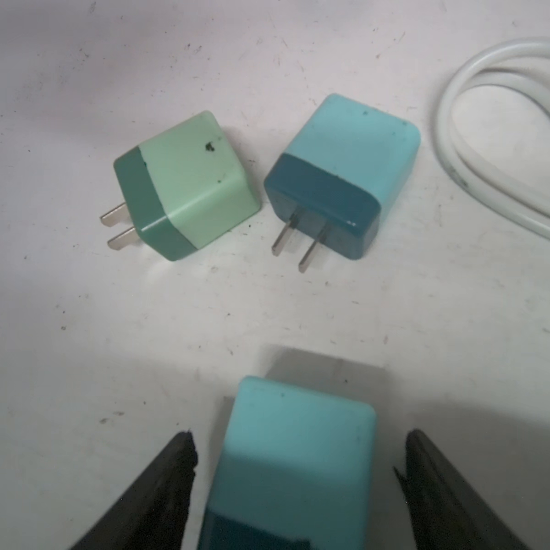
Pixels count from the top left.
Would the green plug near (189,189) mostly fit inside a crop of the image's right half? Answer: No
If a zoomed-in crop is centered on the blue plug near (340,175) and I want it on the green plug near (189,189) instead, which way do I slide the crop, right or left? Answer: Left
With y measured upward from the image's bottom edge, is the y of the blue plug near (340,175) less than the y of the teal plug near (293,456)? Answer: No
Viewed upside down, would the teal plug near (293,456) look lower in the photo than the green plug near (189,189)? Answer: No
